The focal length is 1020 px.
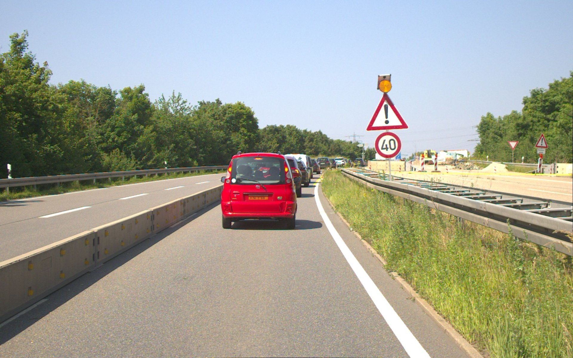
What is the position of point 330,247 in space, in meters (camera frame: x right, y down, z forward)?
(0.80, 1.26, 17.86)

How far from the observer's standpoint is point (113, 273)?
1362cm

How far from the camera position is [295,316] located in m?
9.98

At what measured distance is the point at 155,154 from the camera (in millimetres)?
78449

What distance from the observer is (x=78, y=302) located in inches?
428

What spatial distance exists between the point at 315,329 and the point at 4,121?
39556mm

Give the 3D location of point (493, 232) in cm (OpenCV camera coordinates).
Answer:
(291, 79, 1429)

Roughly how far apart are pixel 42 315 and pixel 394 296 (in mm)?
3903

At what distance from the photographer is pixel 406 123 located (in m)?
27.8

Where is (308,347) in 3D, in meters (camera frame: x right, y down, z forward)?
(0.19, 1.40, 8.38)

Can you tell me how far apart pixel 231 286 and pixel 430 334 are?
3.83 meters

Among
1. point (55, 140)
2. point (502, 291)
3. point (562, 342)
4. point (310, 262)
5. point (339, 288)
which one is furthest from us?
point (55, 140)

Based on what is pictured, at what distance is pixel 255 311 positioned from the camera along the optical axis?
10371 mm

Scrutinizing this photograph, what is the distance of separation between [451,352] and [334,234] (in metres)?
12.5

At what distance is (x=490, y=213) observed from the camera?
41.2 ft

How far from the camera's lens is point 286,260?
15.7m

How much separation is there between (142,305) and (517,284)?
12.8 feet

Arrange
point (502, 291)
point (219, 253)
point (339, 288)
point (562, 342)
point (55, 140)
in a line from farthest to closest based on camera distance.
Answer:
point (55, 140)
point (219, 253)
point (339, 288)
point (502, 291)
point (562, 342)

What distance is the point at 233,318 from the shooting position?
979 cm

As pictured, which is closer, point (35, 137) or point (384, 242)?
point (384, 242)

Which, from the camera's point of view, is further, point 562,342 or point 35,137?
point 35,137

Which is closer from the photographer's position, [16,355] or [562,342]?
[562,342]

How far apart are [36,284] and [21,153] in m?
36.8
